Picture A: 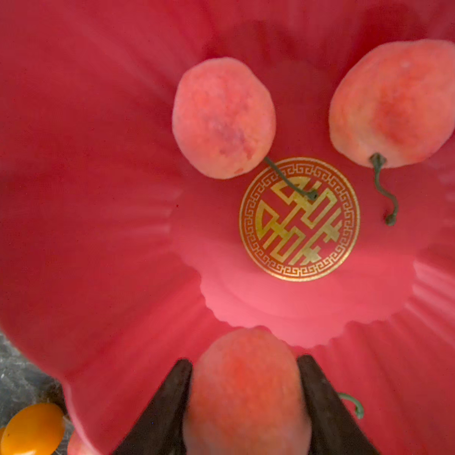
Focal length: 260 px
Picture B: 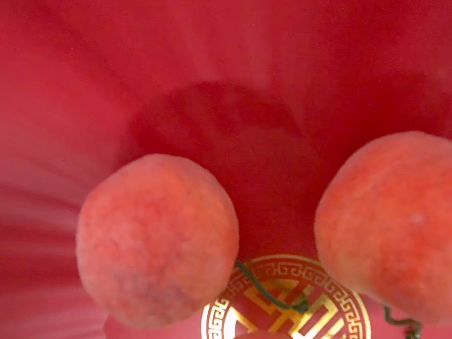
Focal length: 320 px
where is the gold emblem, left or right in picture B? right
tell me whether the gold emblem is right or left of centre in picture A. right
